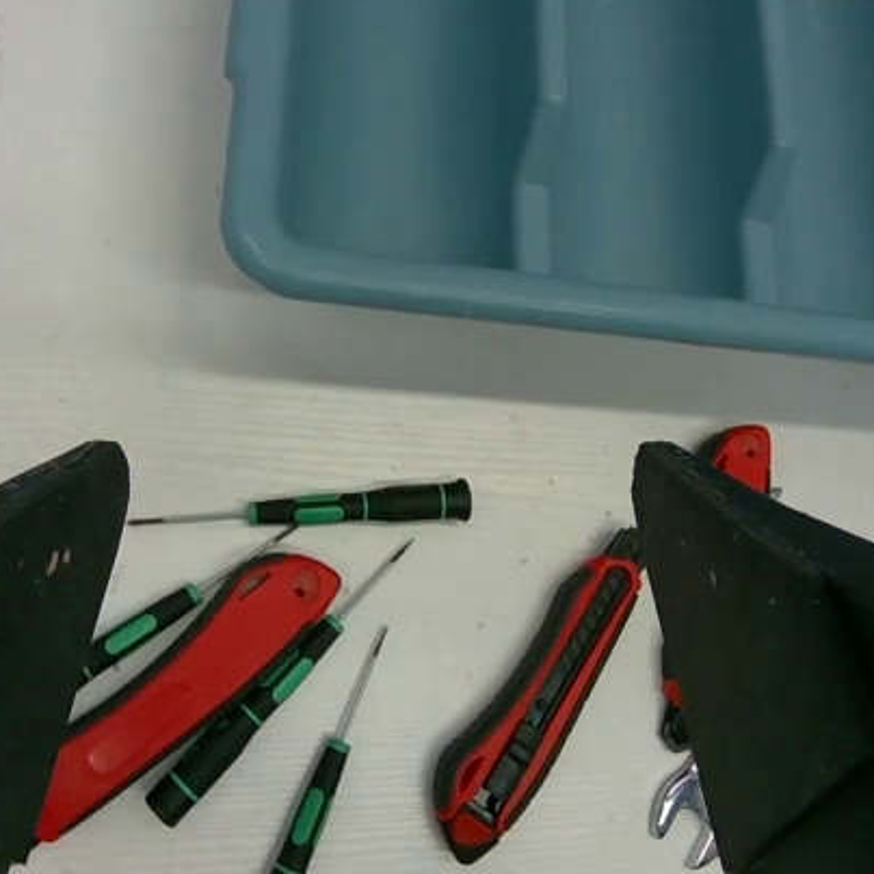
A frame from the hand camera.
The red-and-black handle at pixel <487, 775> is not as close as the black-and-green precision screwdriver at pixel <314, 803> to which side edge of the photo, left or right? Left.
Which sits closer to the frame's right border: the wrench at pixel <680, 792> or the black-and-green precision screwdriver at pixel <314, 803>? The wrench.
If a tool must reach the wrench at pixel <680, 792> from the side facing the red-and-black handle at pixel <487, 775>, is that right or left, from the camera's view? Left.
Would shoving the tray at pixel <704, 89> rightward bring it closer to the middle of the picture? No.
